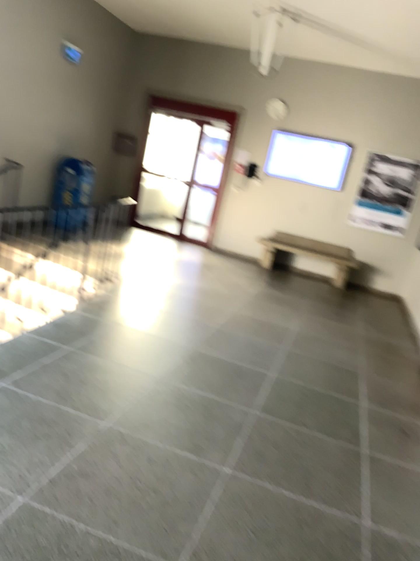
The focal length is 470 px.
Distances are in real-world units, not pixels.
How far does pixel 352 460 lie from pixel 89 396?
5.11 feet

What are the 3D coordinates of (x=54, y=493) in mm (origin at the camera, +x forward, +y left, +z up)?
(1970, 652, -892)

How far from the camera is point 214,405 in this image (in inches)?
117

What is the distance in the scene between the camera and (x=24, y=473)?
2.05 meters

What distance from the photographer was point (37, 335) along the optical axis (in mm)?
3430

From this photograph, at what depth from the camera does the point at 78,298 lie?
4.35 meters

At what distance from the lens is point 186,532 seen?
1.90 m

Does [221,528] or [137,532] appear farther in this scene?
[221,528]

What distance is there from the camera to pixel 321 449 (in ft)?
9.00

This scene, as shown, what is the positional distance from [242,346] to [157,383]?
121 cm

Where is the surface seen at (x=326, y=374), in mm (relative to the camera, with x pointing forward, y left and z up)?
(3900, -950, -791)

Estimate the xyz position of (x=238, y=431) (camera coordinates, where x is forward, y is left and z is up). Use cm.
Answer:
(273, -16, -88)

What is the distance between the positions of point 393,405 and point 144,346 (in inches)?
77.1

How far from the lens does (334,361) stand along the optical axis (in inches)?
168

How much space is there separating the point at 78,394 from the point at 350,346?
9.77 ft

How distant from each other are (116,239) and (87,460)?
111 inches

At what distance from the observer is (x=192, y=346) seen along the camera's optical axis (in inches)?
153

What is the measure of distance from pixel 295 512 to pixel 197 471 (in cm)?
49

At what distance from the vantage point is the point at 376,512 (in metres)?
2.29
